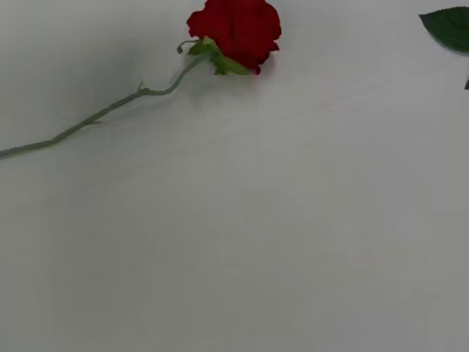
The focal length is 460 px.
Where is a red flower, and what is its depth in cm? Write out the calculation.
Pixel: (243, 25)
Endpoints: (207, 2), (274, 42)
Span in pixels = √((274 − 207)² + (42 − 2)²) = 78 px
True span ≈ 7.3 cm
Distance from the camera = focal length × true span / span in pixels = 460 × 7.3 / 78 = 43.1 cm
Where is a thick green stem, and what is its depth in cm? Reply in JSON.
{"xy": [181, 76], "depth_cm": 46.9}
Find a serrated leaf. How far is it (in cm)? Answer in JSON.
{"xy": [450, 27], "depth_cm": 43.6}
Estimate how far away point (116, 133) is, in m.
0.454
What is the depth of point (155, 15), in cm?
51.6
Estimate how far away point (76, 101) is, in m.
0.480
